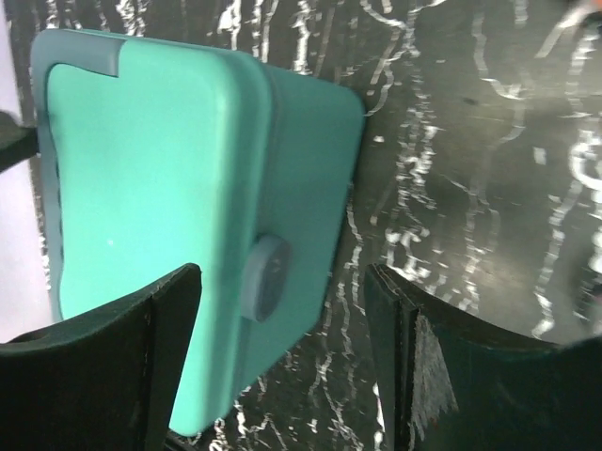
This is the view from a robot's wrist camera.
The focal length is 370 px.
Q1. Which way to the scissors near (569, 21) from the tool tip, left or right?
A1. right

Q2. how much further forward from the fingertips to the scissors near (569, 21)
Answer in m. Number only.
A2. 0.132

